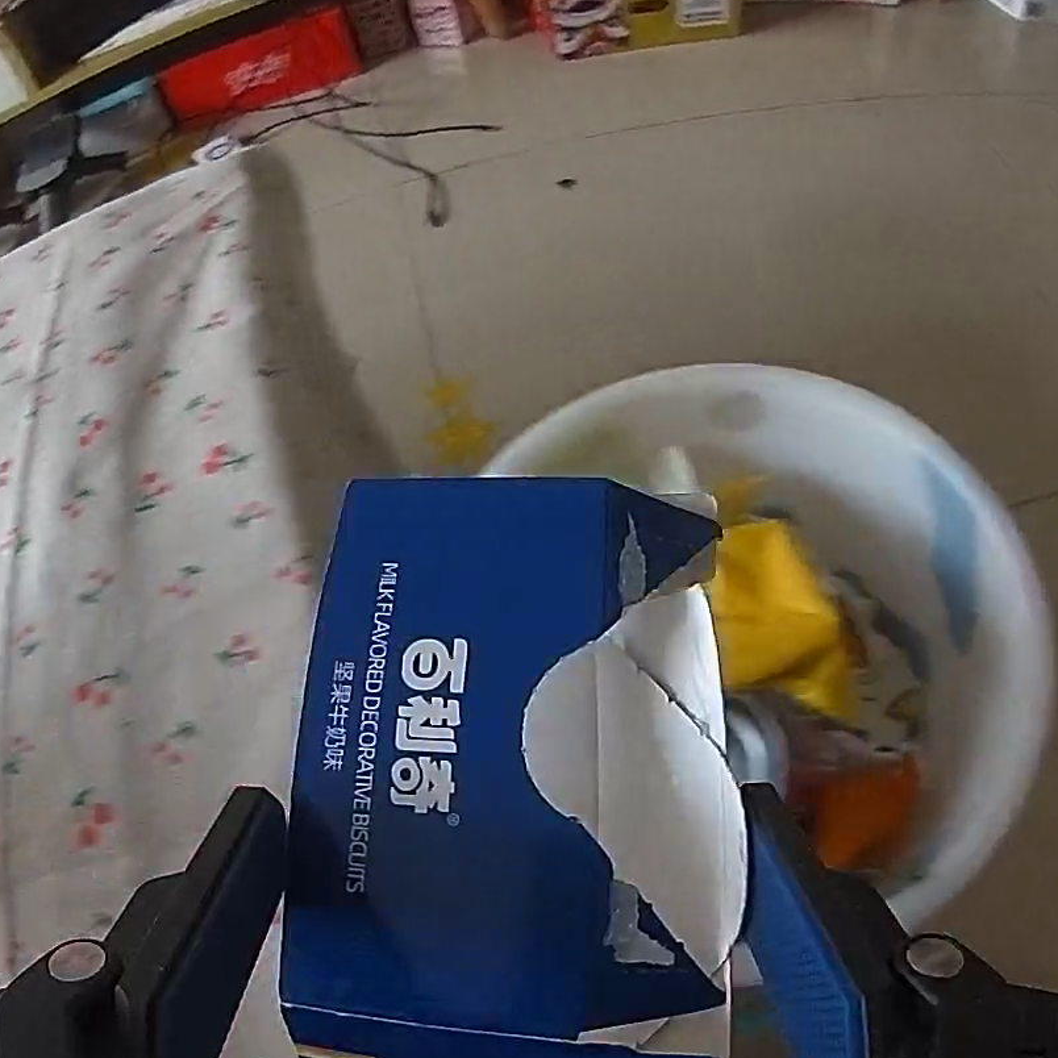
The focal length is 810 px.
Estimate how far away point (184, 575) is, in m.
0.25
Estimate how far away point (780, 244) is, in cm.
70.7
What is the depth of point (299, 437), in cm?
27.5
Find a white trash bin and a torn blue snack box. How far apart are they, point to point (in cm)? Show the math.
White trash bin: pixel (884, 505), depth ≈ 25.8 cm
Torn blue snack box: pixel (512, 921), depth ≈ 10.2 cm
Gap across the image ≈ 14.9 cm
Depth gap = 25.8 - 10.2 = 15.6 cm
Straight-line distance = √(gap across the image² + depth gap²) = √(14.9² + 15.6²) = 21.6 cm
